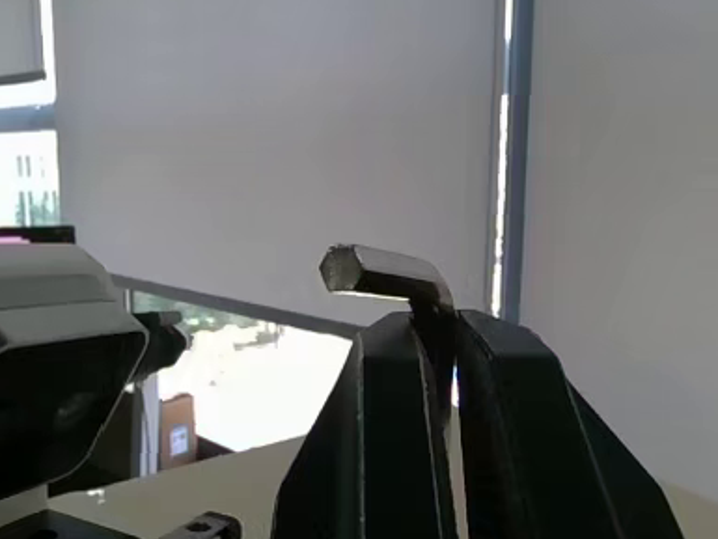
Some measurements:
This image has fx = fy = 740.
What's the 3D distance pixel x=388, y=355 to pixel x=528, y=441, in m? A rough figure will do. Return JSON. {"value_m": 0.02}
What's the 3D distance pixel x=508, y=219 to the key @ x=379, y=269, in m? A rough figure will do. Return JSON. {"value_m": 0.95}
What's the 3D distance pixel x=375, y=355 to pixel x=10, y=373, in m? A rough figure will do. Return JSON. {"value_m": 0.07}
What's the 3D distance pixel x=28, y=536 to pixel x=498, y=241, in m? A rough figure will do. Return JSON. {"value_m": 0.93}
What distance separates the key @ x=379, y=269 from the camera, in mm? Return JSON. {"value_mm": 94}
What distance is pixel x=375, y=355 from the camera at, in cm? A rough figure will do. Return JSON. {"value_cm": 8}
